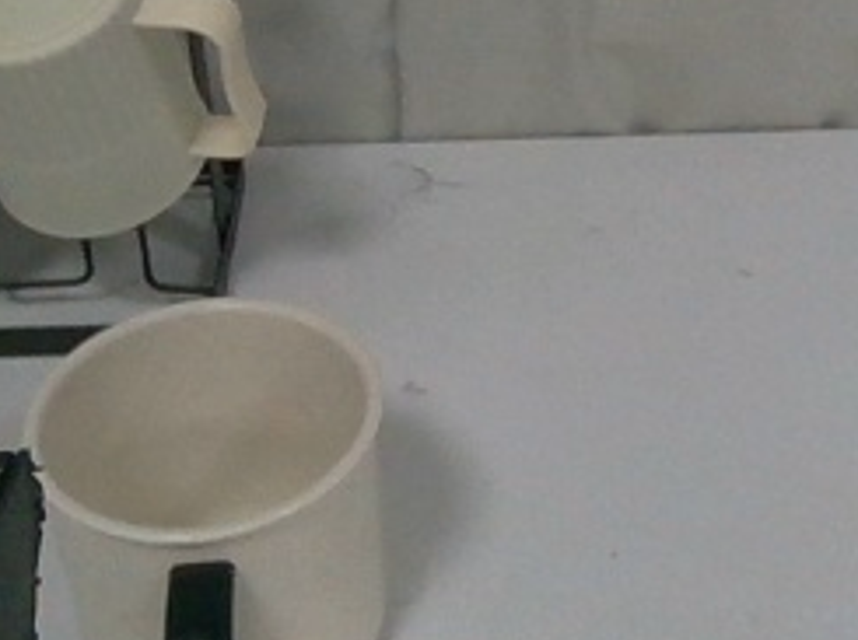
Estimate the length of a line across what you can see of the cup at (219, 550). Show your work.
Physical span ≈ 8.2 cm
Endpoints: (67, 587), (377, 513)
Span in the image = √((377 − 67)² + (587 − 513)²) = 319 px
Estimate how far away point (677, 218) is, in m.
0.605
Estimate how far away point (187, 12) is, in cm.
44.3
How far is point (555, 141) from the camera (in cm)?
66.3
